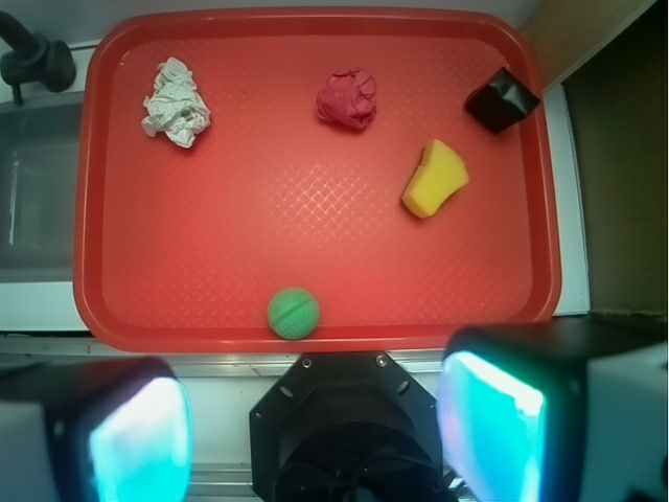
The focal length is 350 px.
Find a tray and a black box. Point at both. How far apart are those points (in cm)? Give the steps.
Tray: pixel (99, 210), depth ≈ 28.9 cm
Black box: pixel (501, 101), depth ≈ 26.5 cm
Difference in the image plane ≈ 34.4 cm
Depth difference = 28.9 - 26.5 = 2.4 cm
Distance = √(difference in the image plane² + depth difference²) = √(34.4² + 2.4²) = 34.5 cm
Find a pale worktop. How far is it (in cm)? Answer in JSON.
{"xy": [229, 381], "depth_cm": 28.2}
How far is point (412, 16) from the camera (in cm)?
29.7
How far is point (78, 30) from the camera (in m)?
0.295
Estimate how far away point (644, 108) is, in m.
0.228
